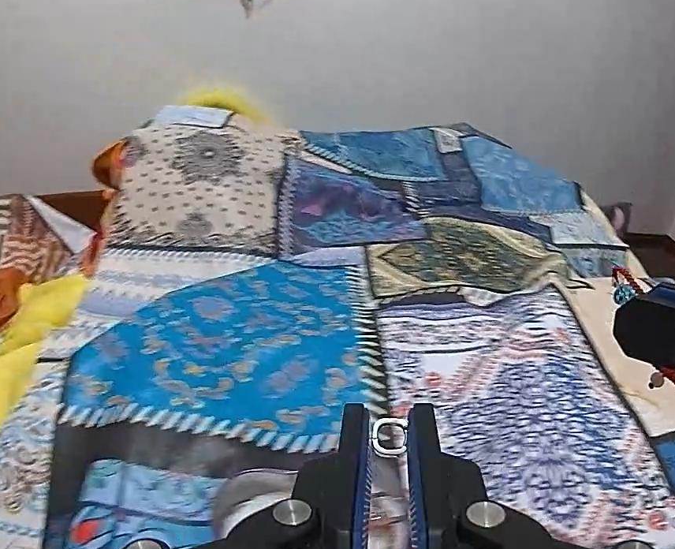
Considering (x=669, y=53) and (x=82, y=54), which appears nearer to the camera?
(x=82, y=54)

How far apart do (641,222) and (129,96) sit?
2.19 m

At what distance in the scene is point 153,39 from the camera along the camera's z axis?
125.9 centimetres

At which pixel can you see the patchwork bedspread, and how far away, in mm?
[249, 341], 358 mm

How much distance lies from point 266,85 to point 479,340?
126.0cm

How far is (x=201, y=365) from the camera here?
0.32 metres

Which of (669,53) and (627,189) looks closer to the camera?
(669,53)

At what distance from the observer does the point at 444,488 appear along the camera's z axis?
0.289 feet

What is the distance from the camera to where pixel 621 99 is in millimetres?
1594

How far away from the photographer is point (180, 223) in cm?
58.8

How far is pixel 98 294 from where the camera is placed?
510mm

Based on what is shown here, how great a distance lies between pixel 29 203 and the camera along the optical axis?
0.84 metres

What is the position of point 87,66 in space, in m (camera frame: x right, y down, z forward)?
(-0.781, -0.636, 1.249)

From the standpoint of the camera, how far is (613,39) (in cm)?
145.0

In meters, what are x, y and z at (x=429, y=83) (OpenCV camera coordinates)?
(0.288, -0.630, 1.484)

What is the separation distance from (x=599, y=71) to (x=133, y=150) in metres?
1.66

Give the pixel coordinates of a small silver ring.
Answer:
(390, 435)

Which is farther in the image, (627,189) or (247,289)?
(627,189)

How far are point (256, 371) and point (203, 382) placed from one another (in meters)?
0.04
